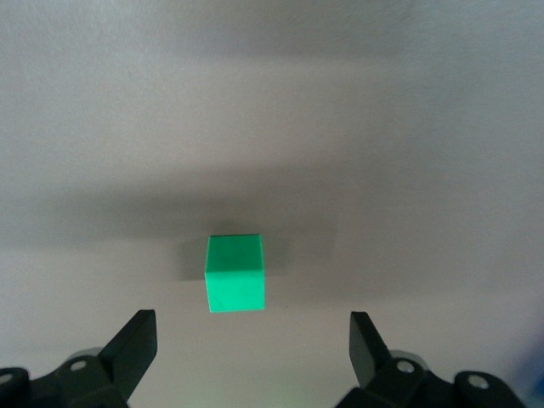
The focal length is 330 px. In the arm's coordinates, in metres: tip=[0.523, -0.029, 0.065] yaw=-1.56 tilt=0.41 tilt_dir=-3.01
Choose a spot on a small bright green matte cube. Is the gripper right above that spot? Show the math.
Small bright green matte cube: at (235, 274)
Spot straight below the gripper: (253, 296)
Offset right in the image ≈ -0.009 m
Offset up in the image ≈ 0.017 m
Image right, in the arm's axes = (cos(yaw), sin(yaw)) = (cos(-1.56), sin(-1.56)) = (0.011, -1.000)
Image up, in the arm's axes = (-sin(yaw), cos(yaw)) = (1.000, 0.011)
Move = offset right * image right + offset up * image up = -0.009 * (0.011, -1.000) + 0.017 * (1.000, 0.011) = (0.017, 0.009) m
Target = tip + move = (0.523, -0.029) + (0.017, 0.009) = (0.540, -0.020) m
Distance to move = sqrt(0.017^2 + 0.009^2) = 0.019 m
Lined up (within 0.02 m)? 0.019 < 0.02, so yes
